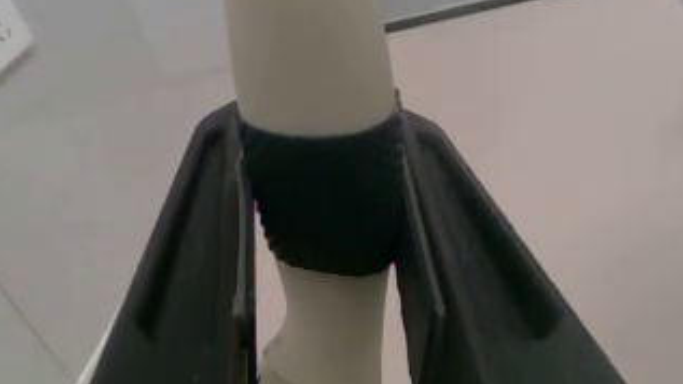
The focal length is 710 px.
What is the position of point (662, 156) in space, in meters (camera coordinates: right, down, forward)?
(0.294, -0.033, 0.682)

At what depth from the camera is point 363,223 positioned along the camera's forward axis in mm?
103

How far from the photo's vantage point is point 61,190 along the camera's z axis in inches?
25.82

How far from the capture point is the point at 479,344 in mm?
78

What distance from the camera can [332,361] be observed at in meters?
0.122

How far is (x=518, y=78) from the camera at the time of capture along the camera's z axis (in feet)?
2.847

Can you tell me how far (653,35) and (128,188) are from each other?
62.9 cm

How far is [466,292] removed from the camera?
8.4cm

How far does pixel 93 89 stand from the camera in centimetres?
72.0

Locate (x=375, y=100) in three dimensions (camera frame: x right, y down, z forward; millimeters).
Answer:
(4, -13, 98)

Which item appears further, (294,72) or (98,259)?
(98,259)

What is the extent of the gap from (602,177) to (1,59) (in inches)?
22.16

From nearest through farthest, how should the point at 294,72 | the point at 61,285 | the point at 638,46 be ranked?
the point at 294,72 < the point at 61,285 < the point at 638,46

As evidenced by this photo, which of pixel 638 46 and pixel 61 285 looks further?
pixel 638 46

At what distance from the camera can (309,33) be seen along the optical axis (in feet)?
0.298

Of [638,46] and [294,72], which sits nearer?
[294,72]

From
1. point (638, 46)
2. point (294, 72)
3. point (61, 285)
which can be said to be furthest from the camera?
point (638, 46)

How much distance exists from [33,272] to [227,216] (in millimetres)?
584

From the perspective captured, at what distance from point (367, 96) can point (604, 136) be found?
686mm

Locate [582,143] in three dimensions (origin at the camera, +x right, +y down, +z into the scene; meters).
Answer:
(0.240, -0.049, 0.734)

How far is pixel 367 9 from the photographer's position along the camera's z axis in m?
0.094

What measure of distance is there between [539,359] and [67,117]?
2.215 feet
